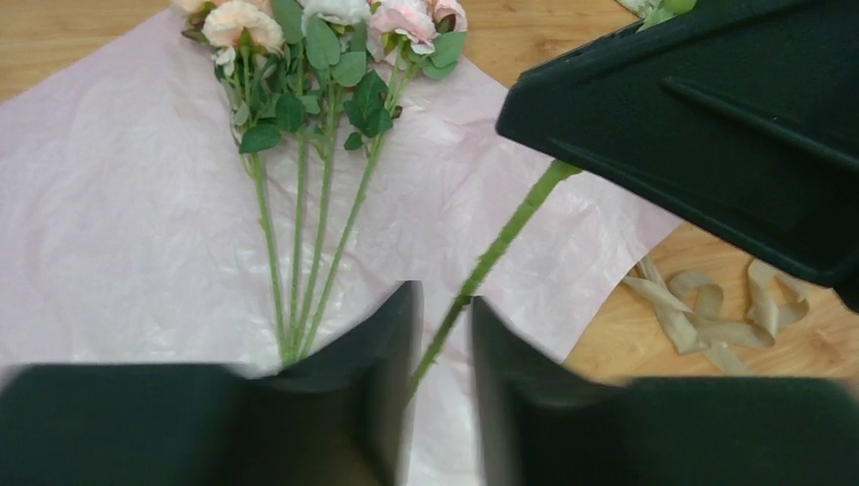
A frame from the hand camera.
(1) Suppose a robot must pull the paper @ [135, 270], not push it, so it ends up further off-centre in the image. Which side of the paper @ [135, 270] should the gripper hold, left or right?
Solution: Left.
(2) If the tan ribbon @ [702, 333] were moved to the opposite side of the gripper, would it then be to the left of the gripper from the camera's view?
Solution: Yes.
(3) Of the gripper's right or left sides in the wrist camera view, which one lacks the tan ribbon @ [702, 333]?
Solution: Left.
